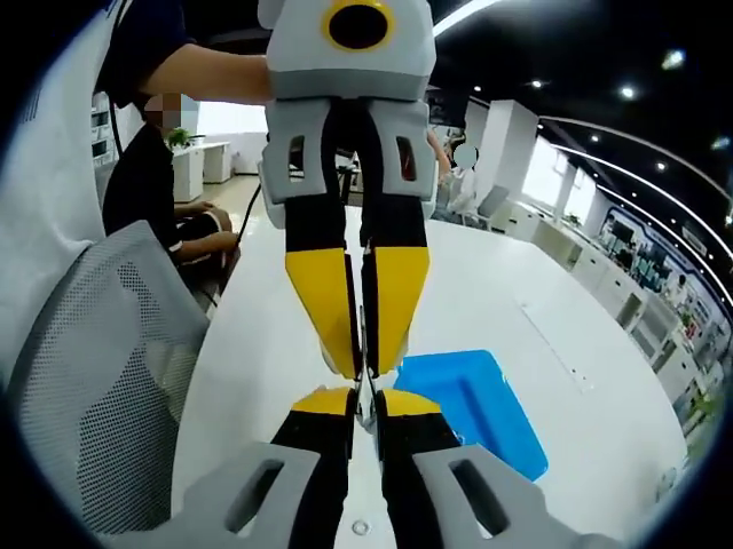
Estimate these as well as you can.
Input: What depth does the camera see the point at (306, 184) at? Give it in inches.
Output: approximately 3.4 in
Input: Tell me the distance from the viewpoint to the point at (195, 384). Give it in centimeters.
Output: approximately 19.0 cm
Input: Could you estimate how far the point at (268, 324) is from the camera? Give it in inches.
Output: approximately 11.6 in
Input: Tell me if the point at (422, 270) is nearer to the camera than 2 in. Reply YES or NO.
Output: NO
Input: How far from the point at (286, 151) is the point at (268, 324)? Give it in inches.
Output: approximately 10.0 in
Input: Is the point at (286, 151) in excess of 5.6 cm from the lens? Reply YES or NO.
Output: YES
